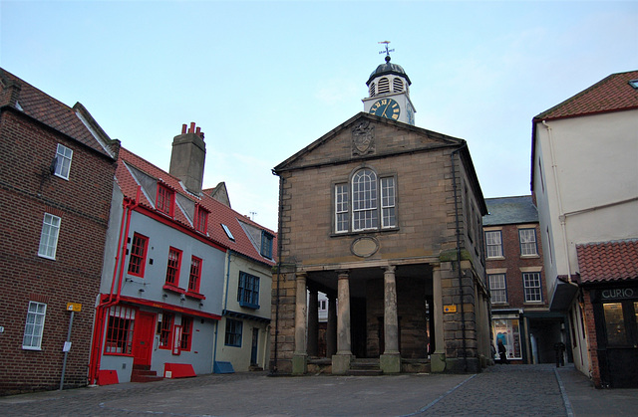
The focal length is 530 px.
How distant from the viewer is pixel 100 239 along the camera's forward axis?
1881cm

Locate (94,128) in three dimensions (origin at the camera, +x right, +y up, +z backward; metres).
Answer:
(-8.47, 3.00, -19.88)

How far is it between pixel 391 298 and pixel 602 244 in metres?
7.71

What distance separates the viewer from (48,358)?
1630 centimetres

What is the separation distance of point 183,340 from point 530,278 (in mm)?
23724

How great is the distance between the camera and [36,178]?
54.0 feet

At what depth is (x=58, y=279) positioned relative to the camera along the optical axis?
1689 centimetres

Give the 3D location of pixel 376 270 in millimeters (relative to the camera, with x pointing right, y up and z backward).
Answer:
(2395, -2583, -22047)

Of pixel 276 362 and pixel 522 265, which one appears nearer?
pixel 276 362

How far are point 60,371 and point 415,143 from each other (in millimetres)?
15379

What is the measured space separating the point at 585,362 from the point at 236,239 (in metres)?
18.5

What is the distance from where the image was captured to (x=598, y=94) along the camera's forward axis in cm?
1825

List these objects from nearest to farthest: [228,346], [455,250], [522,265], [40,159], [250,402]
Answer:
[250,402]
[40,159]
[455,250]
[228,346]
[522,265]

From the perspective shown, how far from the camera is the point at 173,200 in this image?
2291cm

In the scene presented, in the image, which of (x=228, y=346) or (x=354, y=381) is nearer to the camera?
(x=354, y=381)

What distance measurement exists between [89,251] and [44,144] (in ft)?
12.7

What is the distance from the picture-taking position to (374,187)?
22.1m

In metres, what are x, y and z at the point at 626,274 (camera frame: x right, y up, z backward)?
(8.18, -1.75, -14.04)

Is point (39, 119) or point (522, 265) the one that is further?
point (522, 265)

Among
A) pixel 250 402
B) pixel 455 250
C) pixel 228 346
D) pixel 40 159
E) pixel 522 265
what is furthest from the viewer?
pixel 522 265

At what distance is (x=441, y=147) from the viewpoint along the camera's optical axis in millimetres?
21328

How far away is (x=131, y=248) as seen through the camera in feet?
65.2

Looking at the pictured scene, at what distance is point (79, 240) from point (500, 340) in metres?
25.4
